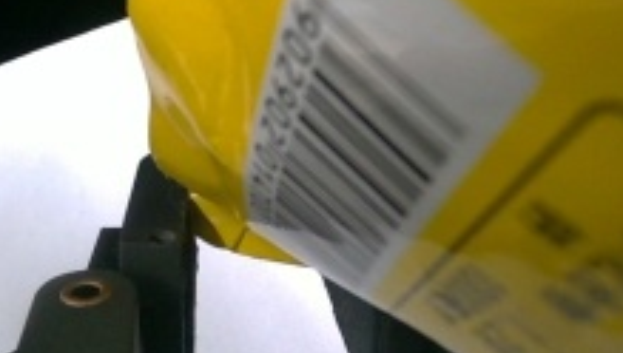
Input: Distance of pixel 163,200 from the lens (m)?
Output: Approximately 0.09 m.
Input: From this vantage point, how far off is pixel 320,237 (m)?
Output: Approximately 0.07 m.
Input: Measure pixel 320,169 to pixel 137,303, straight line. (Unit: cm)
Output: Approximately 3 cm.
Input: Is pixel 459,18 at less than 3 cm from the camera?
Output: Nope.
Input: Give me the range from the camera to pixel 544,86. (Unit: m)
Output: Approximately 0.05 m.
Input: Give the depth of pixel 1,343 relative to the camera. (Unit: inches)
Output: Approximately 9 in.
